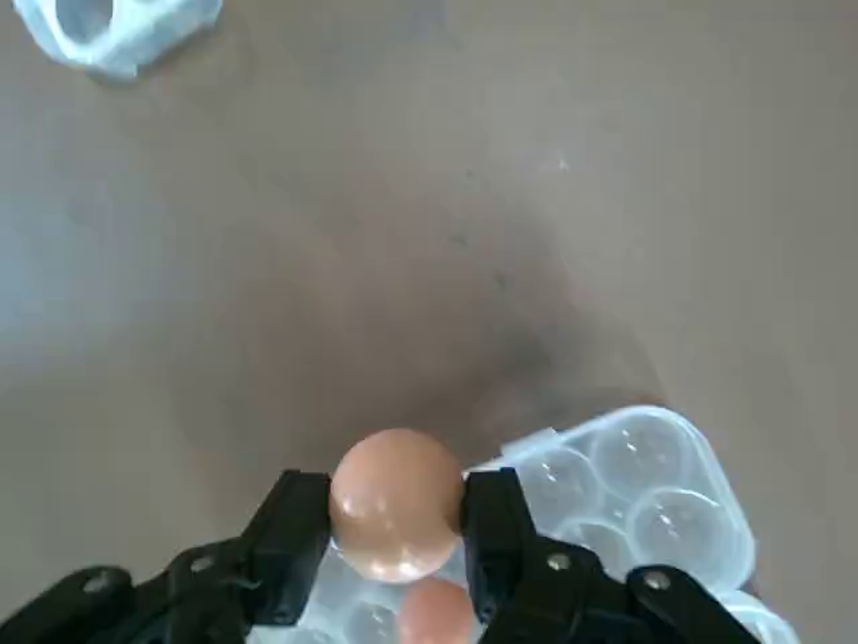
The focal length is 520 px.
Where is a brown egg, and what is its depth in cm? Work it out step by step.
Location: (397, 489)
Edge pixels: (396, 430), (396, 581)
Apparent size = 581 - 430 = 151 px
Actual size ≈ 3.6 cm
Depth = focal length · actual size / apparent size = 520 · 3.6 / 151 = 12.4 cm
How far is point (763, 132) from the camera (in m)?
0.259
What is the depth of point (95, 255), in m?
0.337
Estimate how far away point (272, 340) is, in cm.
32.5
